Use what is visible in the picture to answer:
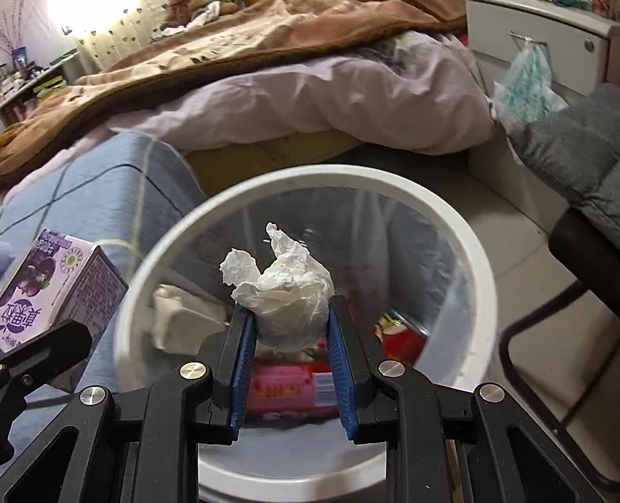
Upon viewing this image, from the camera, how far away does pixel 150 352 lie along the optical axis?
0.20m

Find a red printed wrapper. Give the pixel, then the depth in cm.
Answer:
(401,331), 24.6 cm

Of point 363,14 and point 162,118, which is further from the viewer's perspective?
point 363,14

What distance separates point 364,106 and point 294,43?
0.29 metres

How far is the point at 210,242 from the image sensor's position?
0.901 ft

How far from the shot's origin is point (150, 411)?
0.205 ft

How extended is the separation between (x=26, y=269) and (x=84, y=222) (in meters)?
0.20

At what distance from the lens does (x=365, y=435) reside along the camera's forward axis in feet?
0.23

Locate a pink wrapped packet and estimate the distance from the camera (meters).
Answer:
(290, 388), 0.242 meters

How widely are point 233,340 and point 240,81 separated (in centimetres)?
61.8

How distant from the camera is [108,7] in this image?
1.72 metres

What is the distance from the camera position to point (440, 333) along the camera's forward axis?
0.697 ft

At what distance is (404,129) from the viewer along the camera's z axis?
2.350 feet

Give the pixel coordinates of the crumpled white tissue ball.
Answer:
(284, 293)

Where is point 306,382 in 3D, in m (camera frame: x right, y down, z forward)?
(-0.001, 0.102, 0.247)

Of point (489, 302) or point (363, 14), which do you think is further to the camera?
point (363, 14)

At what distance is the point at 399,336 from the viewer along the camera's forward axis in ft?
0.81

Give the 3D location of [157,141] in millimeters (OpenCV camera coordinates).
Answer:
(-250, -178, 488)

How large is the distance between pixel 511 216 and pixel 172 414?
0.97 m

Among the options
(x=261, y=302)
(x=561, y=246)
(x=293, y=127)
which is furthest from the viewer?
(x=293, y=127)
